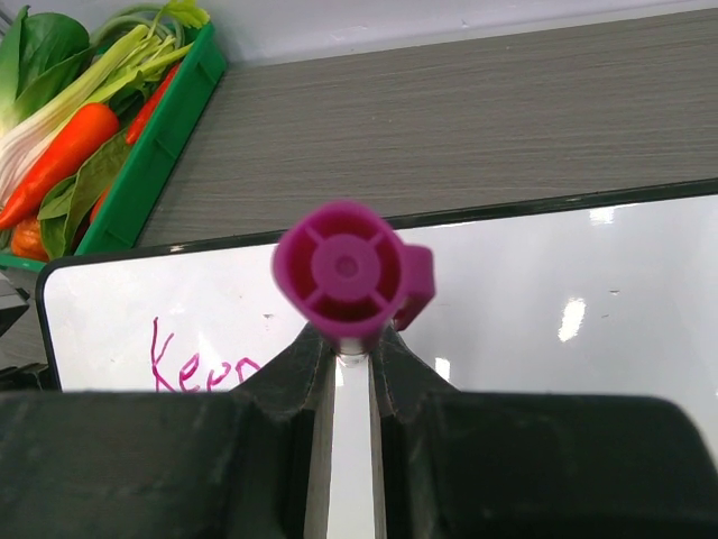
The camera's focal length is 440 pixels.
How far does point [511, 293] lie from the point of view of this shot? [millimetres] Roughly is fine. 174 mm, roughly.
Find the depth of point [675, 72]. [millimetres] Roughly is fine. 386 mm from the camera.
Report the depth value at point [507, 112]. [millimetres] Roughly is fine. It's about 422 mm away.
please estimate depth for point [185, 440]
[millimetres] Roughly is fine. 32 mm, roughly.
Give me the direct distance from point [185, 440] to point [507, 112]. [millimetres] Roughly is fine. Looks like 450 mm.
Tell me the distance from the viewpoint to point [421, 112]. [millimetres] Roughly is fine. It's 455 mm away.
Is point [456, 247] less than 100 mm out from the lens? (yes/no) no
